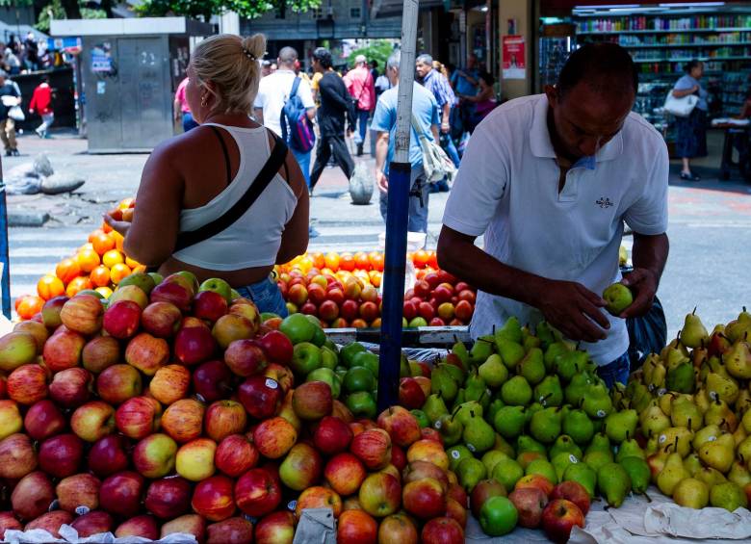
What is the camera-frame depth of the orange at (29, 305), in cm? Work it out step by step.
Edge pixels: (14, 307), (42, 307)
True span across the line of sight ≈ 18.5 cm
Span in the image = 42 - 14 = 28 px
Focal length ≈ 880 px
Depth = focal length · true span / span in the image = 880 · 18.5 / 28 = 581.4 cm
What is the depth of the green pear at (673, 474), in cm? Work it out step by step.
Edge pixels: (683, 460), (658, 489)
True span across the line of sight ≈ 11.0 cm
Span in the image = √((683 - 658)² + (489 - 460)²) = 38 px
Depth = focal length · true span / span in the image = 880 · 11.0 / 38 = 254.7 cm
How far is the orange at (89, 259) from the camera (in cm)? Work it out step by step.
Edge pixels: (86, 247), (86, 272)
True span across the line of sight ≈ 17.1 cm
Span in the image = 272 - 247 = 25 px
Depth = focal length · true span / span in the image = 880 · 17.1 / 25 = 601.9 cm
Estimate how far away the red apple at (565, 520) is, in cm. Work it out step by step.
Edge pixels: (546, 536), (577, 505)
True span across the line of sight ≈ 11.1 cm
Span in the image = √((577 - 546)² + (536 - 505)²) = 44 px
Depth = focal length · true span / span in the image = 880 · 11.1 / 44 = 222.0 cm
